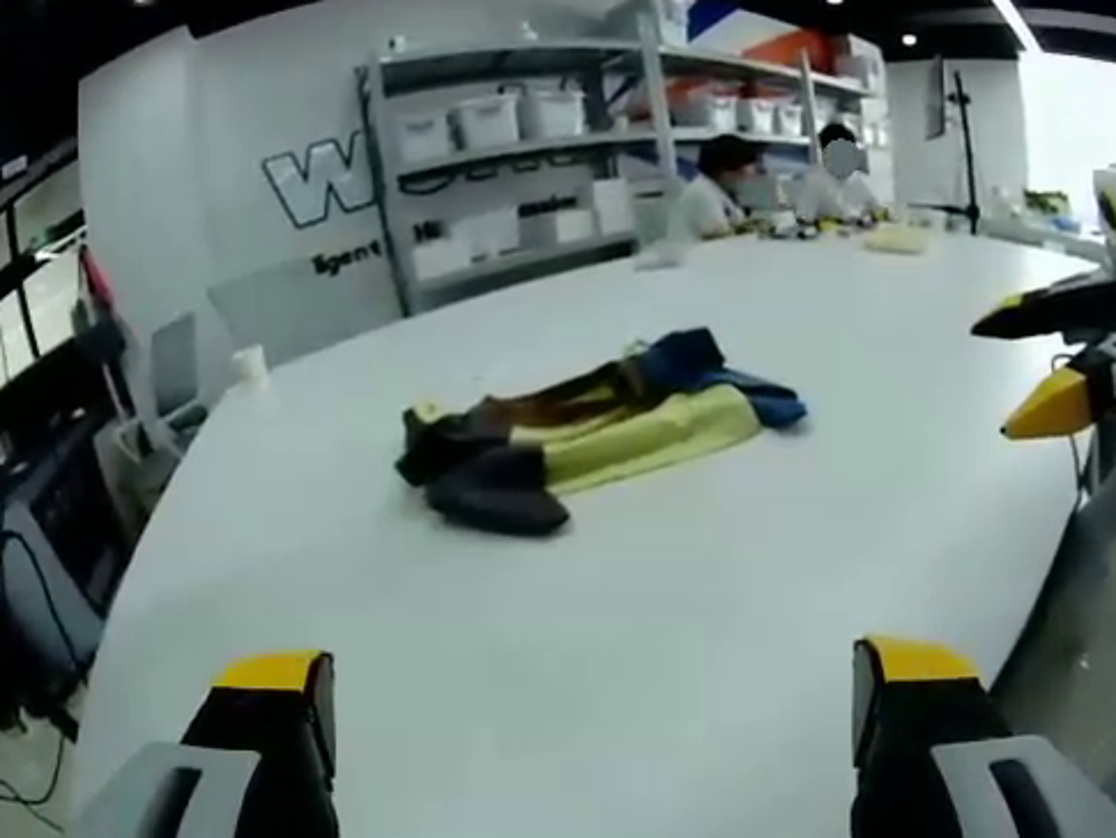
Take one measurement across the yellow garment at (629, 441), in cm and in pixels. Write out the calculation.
Physical size ≈ 17.4 cm
Edges: (547, 459), (756, 415)
Size in the image = √((756 − 547)² + (459 − 415)²) = 214 px
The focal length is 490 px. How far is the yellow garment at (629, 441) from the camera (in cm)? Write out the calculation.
Depth = focal length × physical size ÷ size in the image = 490 × 17.4 ÷ 214 = 39.8 cm
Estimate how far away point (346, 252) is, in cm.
227.1
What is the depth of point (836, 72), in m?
3.472
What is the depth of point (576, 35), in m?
2.473
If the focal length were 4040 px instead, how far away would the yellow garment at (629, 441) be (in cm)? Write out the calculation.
Depth = focal length × physical size ÷ size in the image = 4040 × 17.4 ÷ 214 = 328.5 cm
